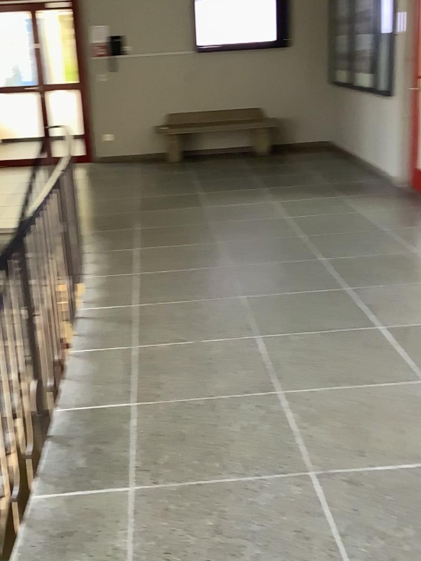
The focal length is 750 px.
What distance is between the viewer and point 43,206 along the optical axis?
12.3ft

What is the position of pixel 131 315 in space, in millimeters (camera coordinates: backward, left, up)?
(-4510, 477, -210)

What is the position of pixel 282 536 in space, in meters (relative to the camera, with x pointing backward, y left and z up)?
(-2.53, -0.24, -0.85)

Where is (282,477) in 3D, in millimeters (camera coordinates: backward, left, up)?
(-2861, -271, -739)

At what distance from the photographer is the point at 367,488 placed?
278 centimetres

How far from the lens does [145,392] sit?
359 cm

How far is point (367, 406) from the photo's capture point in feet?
11.0

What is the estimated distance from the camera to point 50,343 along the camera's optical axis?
11.2 ft

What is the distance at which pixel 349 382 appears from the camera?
358 cm

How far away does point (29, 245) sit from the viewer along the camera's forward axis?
3.48 m

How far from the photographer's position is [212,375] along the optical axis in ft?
12.2

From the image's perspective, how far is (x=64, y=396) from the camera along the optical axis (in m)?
3.61
